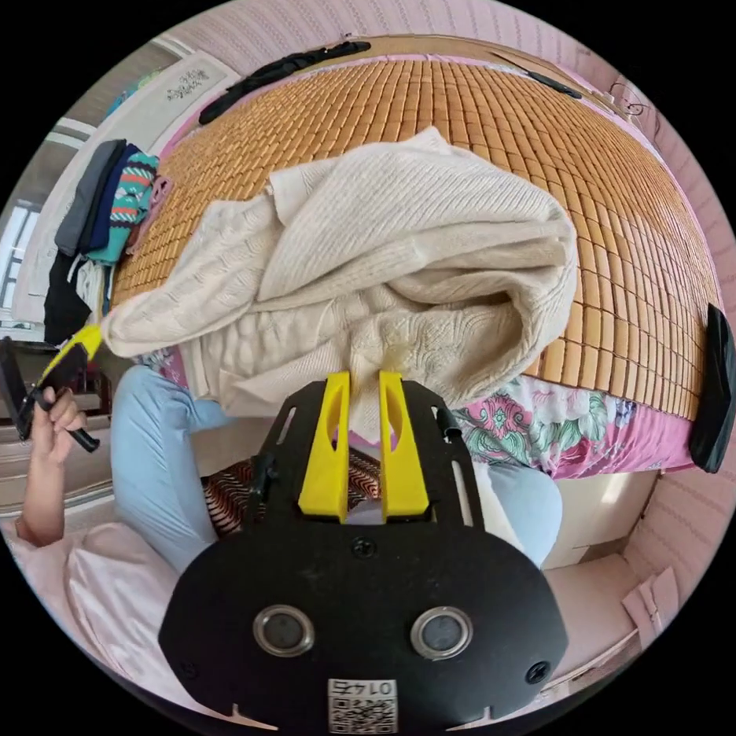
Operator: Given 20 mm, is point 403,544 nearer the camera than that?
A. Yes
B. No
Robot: B
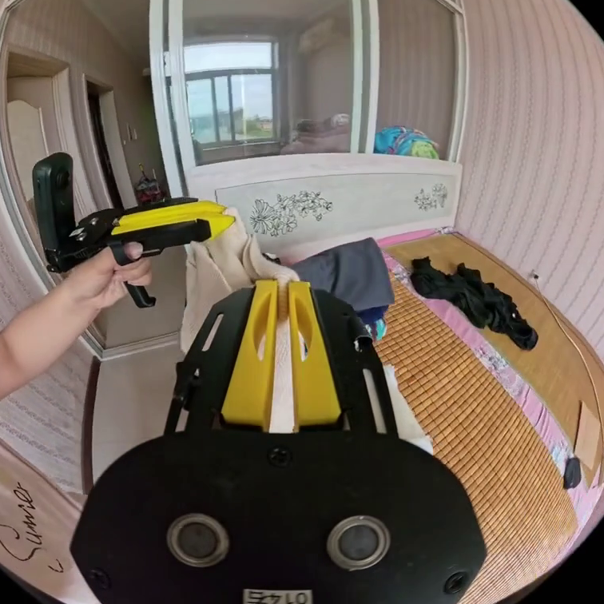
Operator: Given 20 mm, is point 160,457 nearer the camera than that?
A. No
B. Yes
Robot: A
